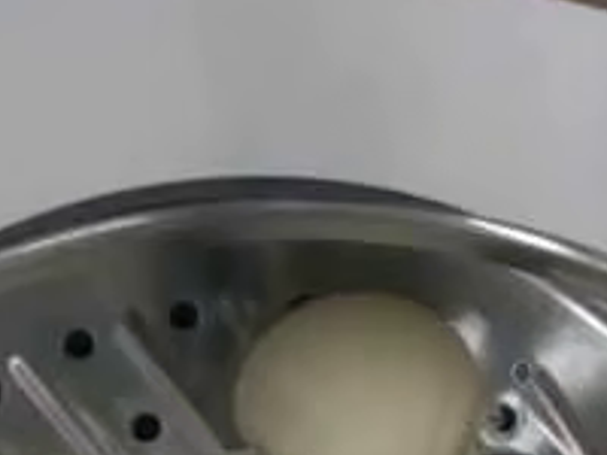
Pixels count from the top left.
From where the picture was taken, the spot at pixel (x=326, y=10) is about 15in away.
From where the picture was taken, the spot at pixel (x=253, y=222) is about 7in away.
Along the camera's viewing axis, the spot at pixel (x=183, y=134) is 15in out.
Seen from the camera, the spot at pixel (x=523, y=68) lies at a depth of 15in.
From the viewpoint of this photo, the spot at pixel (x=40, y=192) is 15in away.
